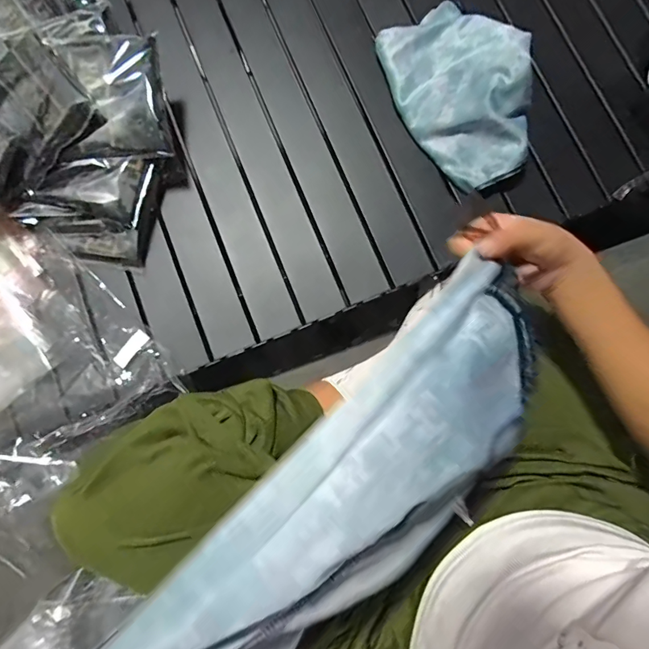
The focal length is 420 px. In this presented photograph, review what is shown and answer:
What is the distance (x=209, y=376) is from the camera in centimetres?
53.6

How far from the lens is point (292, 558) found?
215 millimetres

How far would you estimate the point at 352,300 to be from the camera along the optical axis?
50.3 centimetres

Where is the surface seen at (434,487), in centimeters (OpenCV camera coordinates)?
(6.3, 9.3, 24.1)

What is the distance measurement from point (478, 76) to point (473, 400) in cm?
39.7

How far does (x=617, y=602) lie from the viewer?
0.752ft

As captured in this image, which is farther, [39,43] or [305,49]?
[305,49]

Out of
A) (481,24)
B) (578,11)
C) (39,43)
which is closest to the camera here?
(39,43)

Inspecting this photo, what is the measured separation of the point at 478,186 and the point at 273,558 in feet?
1.537

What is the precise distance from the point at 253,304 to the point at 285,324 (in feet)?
0.151

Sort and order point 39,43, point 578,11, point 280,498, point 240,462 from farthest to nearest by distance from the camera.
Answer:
point 578,11
point 39,43
point 240,462
point 280,498

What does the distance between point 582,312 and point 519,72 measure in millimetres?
285

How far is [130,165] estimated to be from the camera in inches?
18.34

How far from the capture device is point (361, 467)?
0.767 feet

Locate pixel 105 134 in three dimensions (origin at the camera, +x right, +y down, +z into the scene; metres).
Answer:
(-0.246, -0.213, 0.457)

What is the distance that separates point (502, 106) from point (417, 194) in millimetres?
135

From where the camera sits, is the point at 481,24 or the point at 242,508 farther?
the point at 481,24

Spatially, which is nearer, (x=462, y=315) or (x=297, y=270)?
(x=462, y=315)

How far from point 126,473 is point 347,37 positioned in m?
0.580

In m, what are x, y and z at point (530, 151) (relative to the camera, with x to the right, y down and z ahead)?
(0.258, -0.217, 0.526)

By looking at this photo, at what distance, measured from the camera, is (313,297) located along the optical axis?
19.89 inches

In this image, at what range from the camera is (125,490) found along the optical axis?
1.134 feet

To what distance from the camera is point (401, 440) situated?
240 mm
